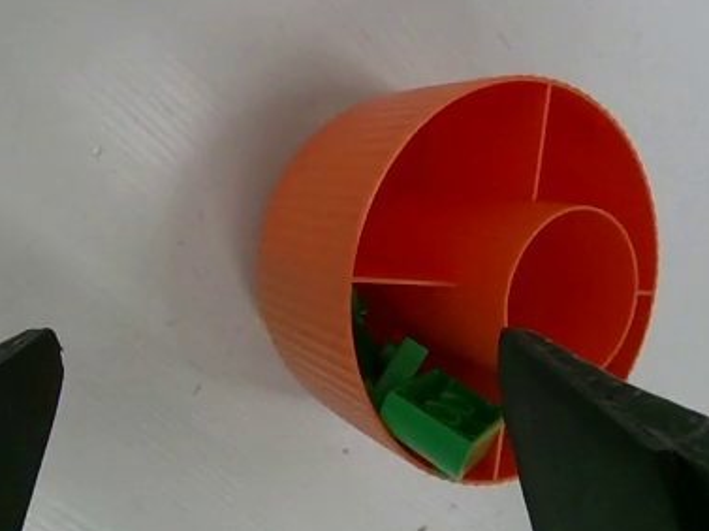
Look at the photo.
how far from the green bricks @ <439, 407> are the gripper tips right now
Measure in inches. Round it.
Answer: 5
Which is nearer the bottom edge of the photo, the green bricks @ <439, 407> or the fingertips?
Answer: the green bricks @ <439, 407>
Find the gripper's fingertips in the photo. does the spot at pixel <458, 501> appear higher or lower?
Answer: lower
